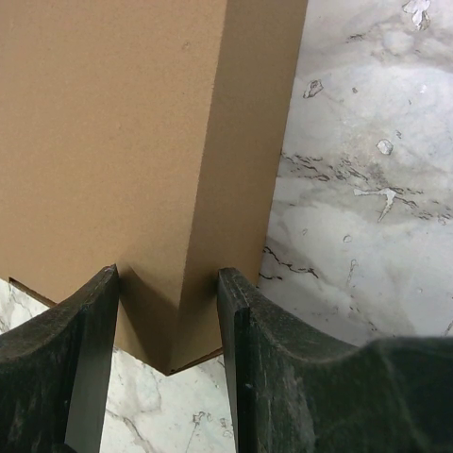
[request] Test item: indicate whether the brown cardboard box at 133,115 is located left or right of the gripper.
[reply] That's left.
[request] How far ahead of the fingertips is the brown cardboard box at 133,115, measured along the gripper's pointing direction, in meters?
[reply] I'd say 0.047 meters.
